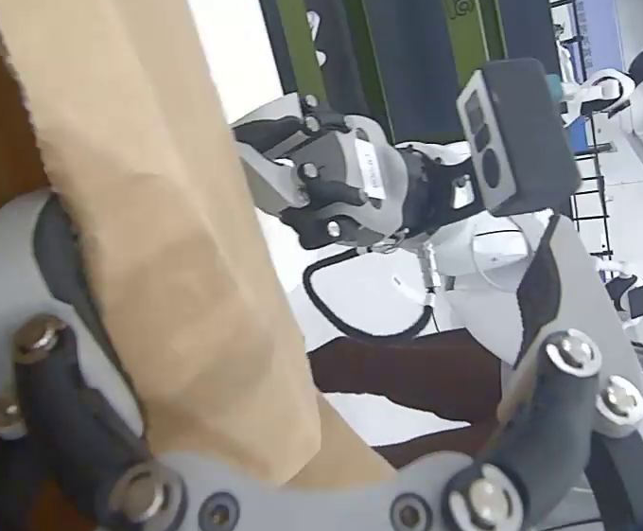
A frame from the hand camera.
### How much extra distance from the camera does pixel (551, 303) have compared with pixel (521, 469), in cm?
3.0 cm, approximately.

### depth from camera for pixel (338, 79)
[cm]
Around 100.9 cm.

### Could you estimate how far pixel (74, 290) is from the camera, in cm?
Looks like 8.7 cm.

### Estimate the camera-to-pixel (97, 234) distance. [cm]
9.5 cm from the camera.

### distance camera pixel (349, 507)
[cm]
It's about 6.3 cm away.

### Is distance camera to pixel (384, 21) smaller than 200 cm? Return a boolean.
true

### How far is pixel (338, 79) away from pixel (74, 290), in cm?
Around 102.4 cm, point to point.

